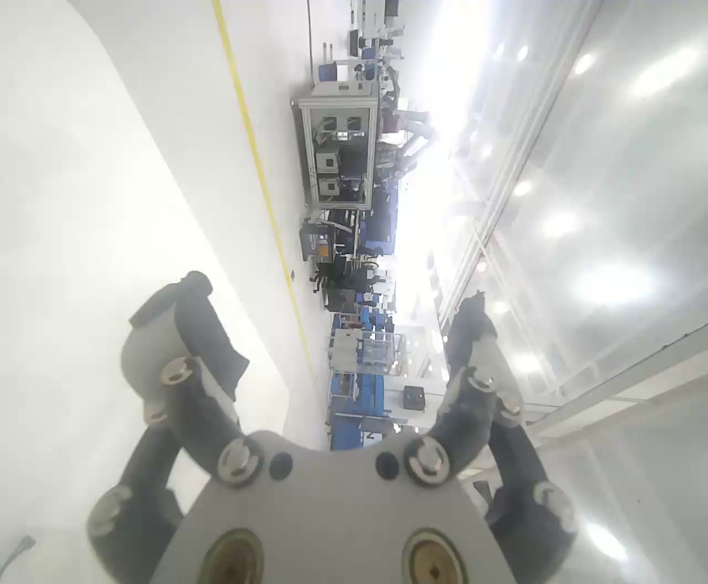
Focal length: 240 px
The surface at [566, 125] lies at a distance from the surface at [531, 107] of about 0.8 meters.
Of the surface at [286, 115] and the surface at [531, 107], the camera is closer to the surface at [286, 115].
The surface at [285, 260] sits 2.8 meters from the camera.
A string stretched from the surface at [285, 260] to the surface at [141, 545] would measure 2.8 meters.
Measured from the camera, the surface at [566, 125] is 4.0 meters away.
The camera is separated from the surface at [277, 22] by 2.1 meters.
